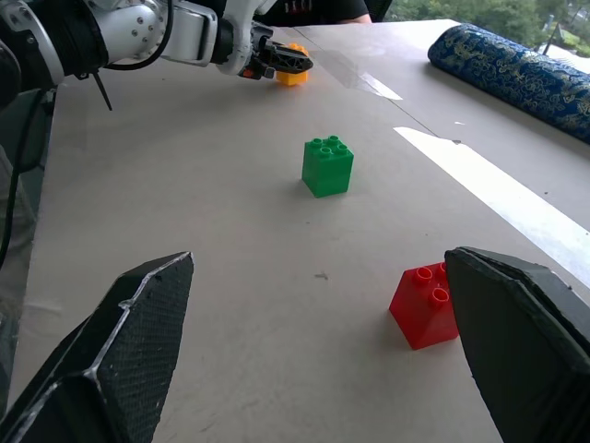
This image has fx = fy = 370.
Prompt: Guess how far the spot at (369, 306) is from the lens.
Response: 226 mm

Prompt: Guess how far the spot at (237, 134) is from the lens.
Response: 369 mm

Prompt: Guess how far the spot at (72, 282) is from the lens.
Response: 219 mm

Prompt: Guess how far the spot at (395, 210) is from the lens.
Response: 299 mm

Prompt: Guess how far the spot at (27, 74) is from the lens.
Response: 277 mm

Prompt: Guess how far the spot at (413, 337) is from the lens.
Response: 203 mm

